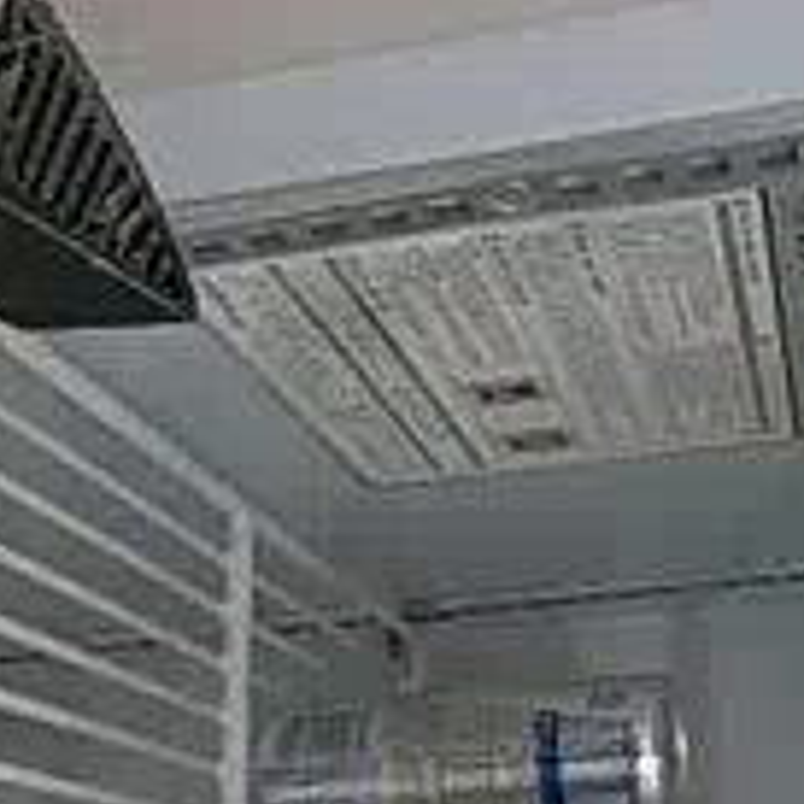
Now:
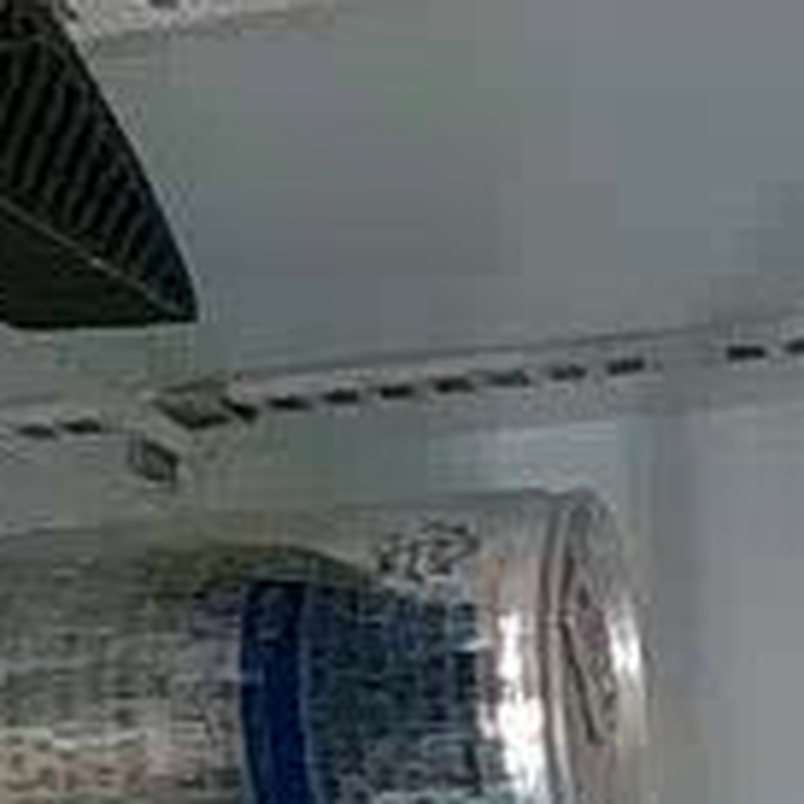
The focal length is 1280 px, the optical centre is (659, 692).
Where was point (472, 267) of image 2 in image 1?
[590, 549]
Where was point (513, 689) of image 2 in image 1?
[645, 753]
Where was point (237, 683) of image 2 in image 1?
[532, 753]
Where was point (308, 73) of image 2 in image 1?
[536, 486]
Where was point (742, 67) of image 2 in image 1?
[729, 479]
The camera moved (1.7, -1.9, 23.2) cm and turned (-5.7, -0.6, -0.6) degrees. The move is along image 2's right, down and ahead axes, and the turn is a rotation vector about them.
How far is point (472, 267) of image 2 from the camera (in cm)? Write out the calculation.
Match in image 1: (590, 549)
Lens distortion: small
Corrected for the turn = (590, 549) rotated by (5.7, 0.6, 0.6) degrees = (605, 418)
Parallax in y = 418 - 267 = 151 px
Pixels from centre = 418 - 692 = -274 px
Depth = (focal length * move down - pixels from centre * move ahead) / parallax = (1280 * (-1.9) - (-274) * 23.2) / 151 = (-2432 - (-6356.8)) / 151 = 3924.8 / 151 = 26.0 cm
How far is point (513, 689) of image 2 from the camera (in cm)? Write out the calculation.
Match in image 1: (645, 753)
Lens distortion: small
Corrected for the turn = (645, 753) rotated by (5.7, 0.6, 0.6) degrees = (658, 625)
Parallax in x = 658 - 513 = 145 px
Pixels from centre = 658 - 659 = -1 px
Depth = (focal length * move right - pixels from centre * move ahead) / parallax = (1280 * 1.7 - (-1) * 23.2) / 145 = (2176 - (-23.2)) / 145 = 2199.2 / 145 = 15.2 cm
